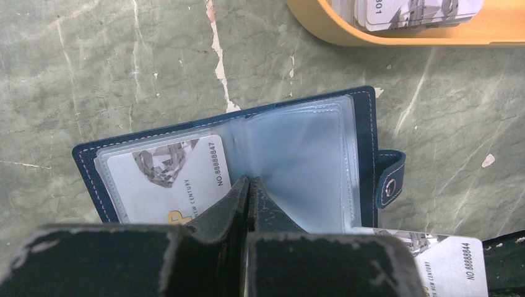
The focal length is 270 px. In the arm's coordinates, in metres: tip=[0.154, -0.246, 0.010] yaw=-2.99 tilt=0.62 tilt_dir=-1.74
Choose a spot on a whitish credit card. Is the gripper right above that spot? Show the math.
Whitish credit card: at (170, 177)
Where the gripper would land: (248, 177)
Error right in the image ≈ -0.043 m
Error up in the image ≈ 0.005 m
Image right, in the arm's axes = (cos(yaw), sin(yaw)) = (cos(-2.99), sin(-2.99)) = (-0.989, -0.151)
Image up, in the arm's axes = (-sin(yaw), cos(yaw)) = (0.151, -0.989)
Move = error right · image right + error up · image up = -0.043 · (-0.989, -0.151) + 0.005 · (0.151, -0.989) = (0.043, 0.002) m
New position = tip + move = (0.154, -0.246) + (0.043, 0.002) = (0.197, -0.244) m
Length of the move = √(0.043² + 0.002²) = 0.043 m
Lined up (within 0.02 m)? 0.043 ≥ 0.02, so no
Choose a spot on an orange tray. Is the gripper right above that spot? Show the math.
Orange tray: at (494, 29)
Where the gripper would land: (248, 177)
Error right in the image ≈ 0.138 m
Error up in the image ≈ 0.083 m
Image right, in the arm's axes = (cos(yaw), sin(yaw)) = (cos(-2.99), sin(-2.99)) = (-0.989, -0.151)
Image up, in the arm's axes = (-sin(yaw), cos(yaw)) = (0.151, -0.989)
Move = error right · image right + error up · image up = 0.138 · (-0.989, -0.151) + 0.083 · (0.151, -0.989) = (-0.124, -0.103) m
New position = tip + move = (0.154, -0.246) + (-0.124, -0.103) = (0.030, -0.349) m
Length of the move = √((-0.124)² + (-0.103)²) = 0.161 m
Lined up (within 0.02 m)? 0.161 ≥ 0.02, so no
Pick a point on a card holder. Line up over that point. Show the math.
Card holder: at (243, 128)
Where the gripper would land: (248, 177)
Error right in the image ≈ -0.005 m
Error up in the image ≈ 0.030 m
Image right, in the arm's axes = (cos(yaw), sin(yaw)) = (cos(-2.99), sin(-2.99)) = (-0.989, -0.151)
Image up, in the arm's axes = (-sin(yaw), cos(yaw)) = (0.151, -0.989)
Move = error right · image right + error up · image up = -0.005 · (-0.989, -0.151) + 0.030 · (0.151, -0.989) = (0.009, -0.029) m
New position = tip + move = (0.154, -0.246) + (0.009, -0.029) = (0.163, -0.275) m
Length of the move = √(0.009² + (-0.029)²) = 0.030 m
Lined up to begin with (within 0.02 m)? 0.030 ≥ 0.02, so no
